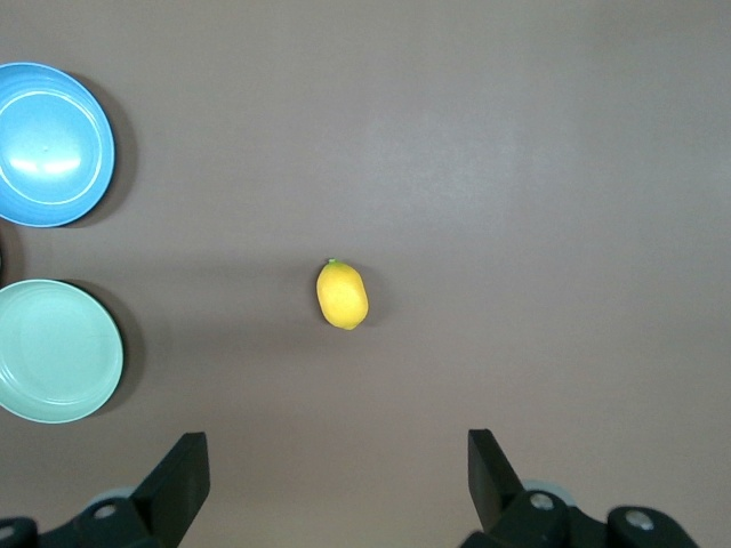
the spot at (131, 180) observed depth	575 millimeters
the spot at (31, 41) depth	550 millimeters
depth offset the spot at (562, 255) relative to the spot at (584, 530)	495 millimeters
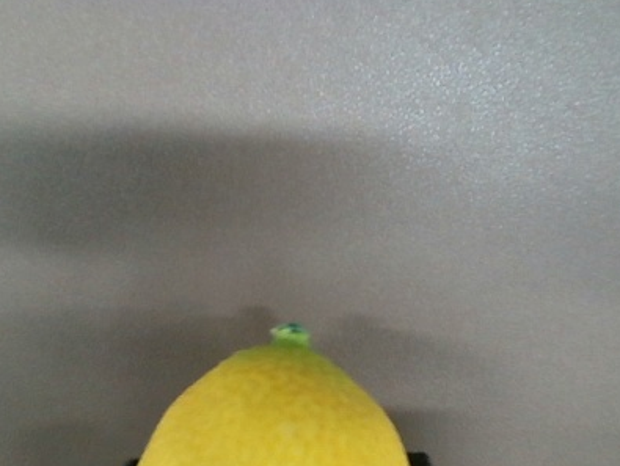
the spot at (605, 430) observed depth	170 millimeters
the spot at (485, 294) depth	164 millimeters
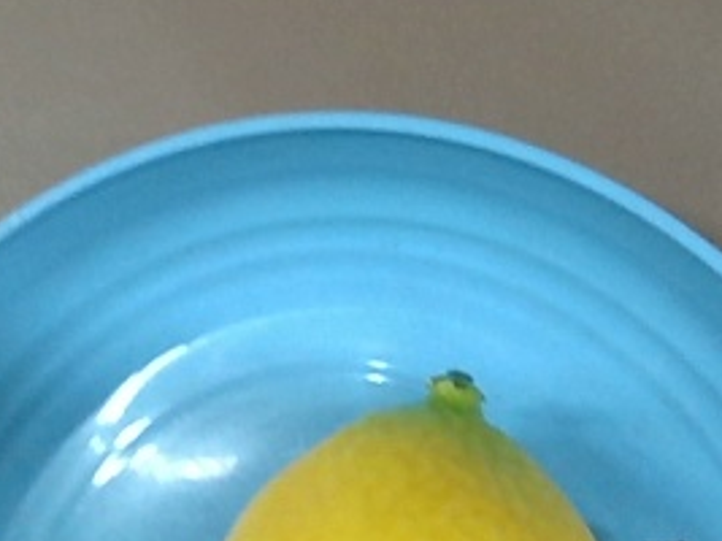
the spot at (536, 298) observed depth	176 millimeters
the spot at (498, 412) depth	179 millimeters
